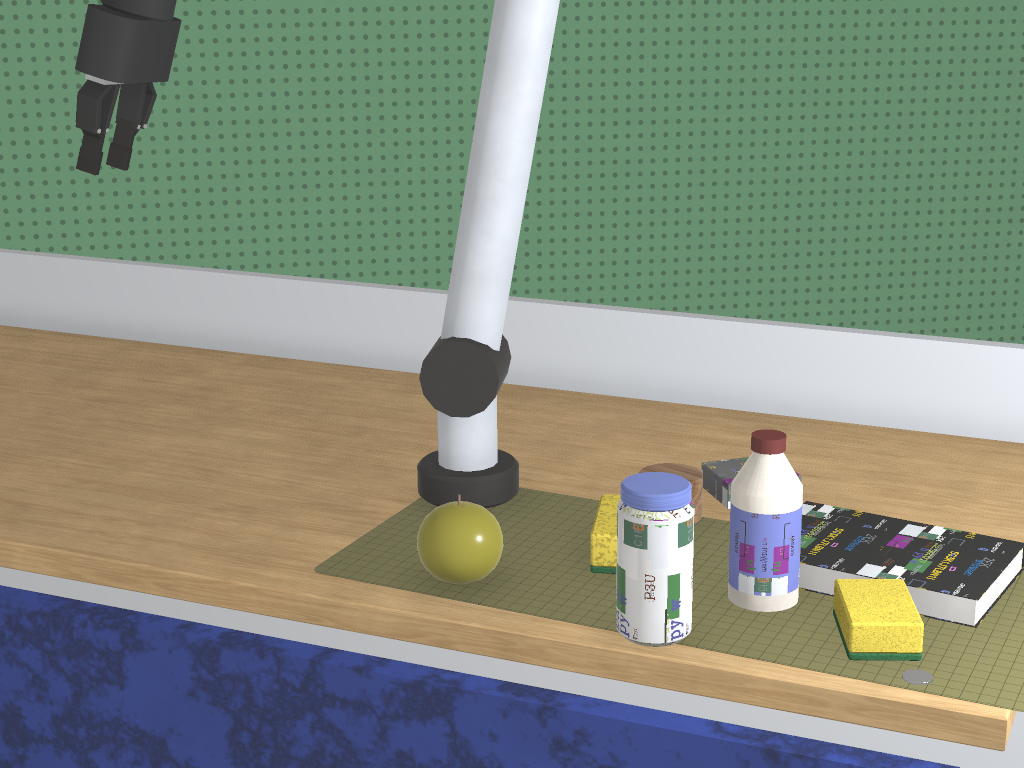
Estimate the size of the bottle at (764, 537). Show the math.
Real size ~ 16.0 cm
Endpoints: (762, 611), (769, 429)
Size in pixels = sqrt((769 - 762)**2 + (611 - 429)**2) = 182 px
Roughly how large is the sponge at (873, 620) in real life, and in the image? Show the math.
Real size ~ 7.5 cm
Endpoints: (835, 620), (921, 620)
Size in pixels = 921 - 835 = 86 px
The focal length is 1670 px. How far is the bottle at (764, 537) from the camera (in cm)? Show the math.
Depth = focal length * real size / size in pixels = 1670 * 16.0 / 182 = 146.8 cm
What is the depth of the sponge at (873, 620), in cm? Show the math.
Depth = focal length * real size / size in pixels = 1670 * 7.5 / 86 = 145.6 cm
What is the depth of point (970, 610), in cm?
142.2
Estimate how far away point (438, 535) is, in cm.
148.8
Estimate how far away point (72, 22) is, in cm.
366.7
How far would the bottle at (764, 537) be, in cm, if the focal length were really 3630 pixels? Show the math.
Depth = focal length * real size / size in pixels = 3630 * 16.0 / 182 = 319.1 cm
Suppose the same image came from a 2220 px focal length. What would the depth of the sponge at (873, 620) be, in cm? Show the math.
Depth = focal length * real size / size in pixels = 2220 * 7.5 / 86 = 193.6 cm
